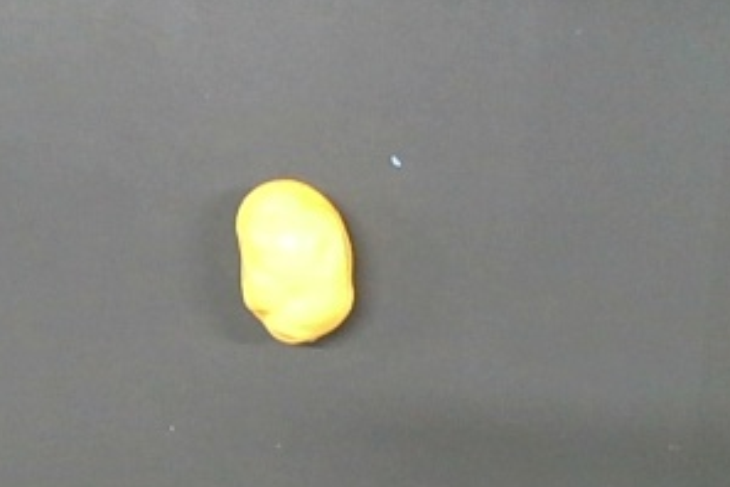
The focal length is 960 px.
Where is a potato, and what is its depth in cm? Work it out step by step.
Location: (293, 264)
Edges: (289, 181), (303, 343)
Size in the image = sqrt((303 - 289)^2 + (343 - 181)^2) = 163 px
Physical size ≈ 9.3 cm
Depth = focal length * physical size / size in the image = 960 * 9.3 / 163 = 54.8 cm
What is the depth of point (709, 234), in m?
0.563
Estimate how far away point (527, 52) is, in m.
0.556
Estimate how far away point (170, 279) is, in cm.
58.6
